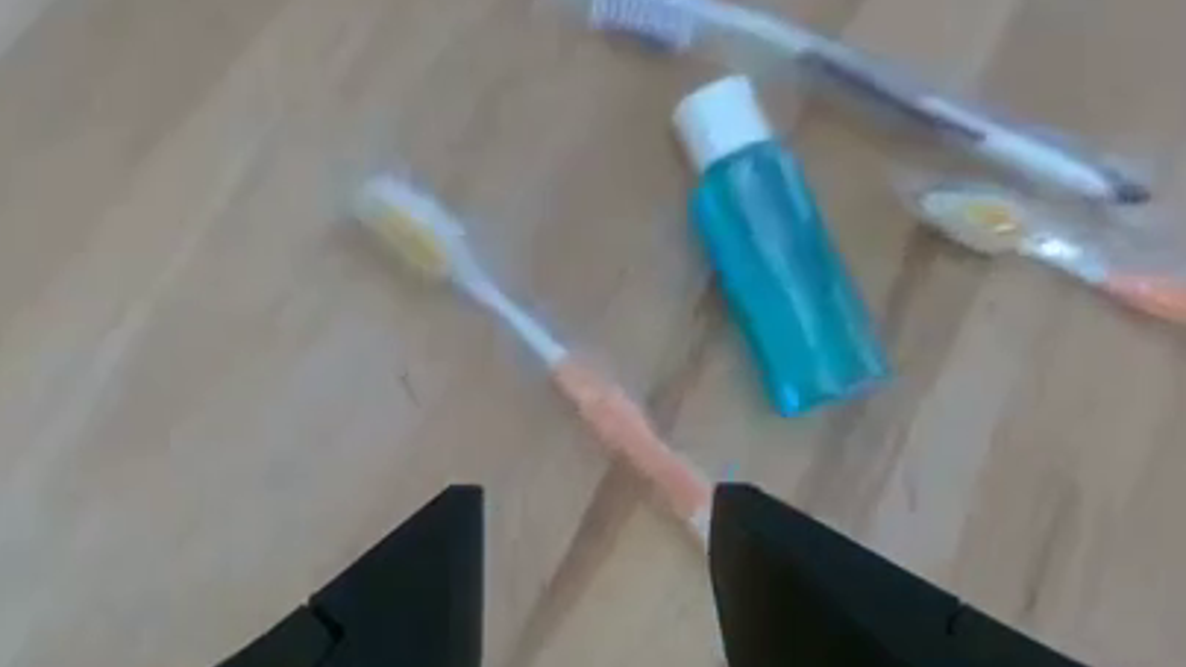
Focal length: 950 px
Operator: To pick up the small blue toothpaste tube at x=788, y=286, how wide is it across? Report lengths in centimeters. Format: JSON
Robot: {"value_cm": 3.2}
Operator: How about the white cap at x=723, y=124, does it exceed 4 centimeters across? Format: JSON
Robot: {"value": false}
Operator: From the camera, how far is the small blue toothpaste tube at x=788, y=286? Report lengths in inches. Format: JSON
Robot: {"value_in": 9.8}
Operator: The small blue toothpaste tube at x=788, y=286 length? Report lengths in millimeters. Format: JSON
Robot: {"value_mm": 91}
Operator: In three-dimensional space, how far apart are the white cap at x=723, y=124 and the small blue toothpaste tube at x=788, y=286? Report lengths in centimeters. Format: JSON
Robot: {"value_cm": 4.8}
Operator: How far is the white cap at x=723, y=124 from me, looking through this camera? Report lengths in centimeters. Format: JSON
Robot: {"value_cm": 25.8}
